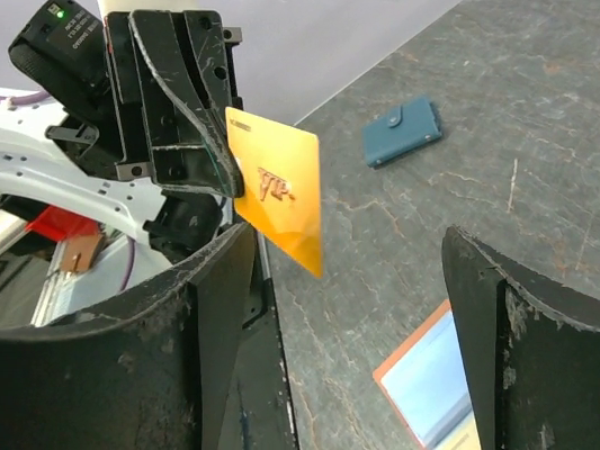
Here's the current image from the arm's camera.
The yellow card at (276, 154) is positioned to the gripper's left.
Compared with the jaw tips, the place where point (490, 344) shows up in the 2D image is lower.
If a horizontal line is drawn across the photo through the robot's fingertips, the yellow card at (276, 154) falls above it.
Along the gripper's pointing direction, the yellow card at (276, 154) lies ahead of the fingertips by 37 millimeters.
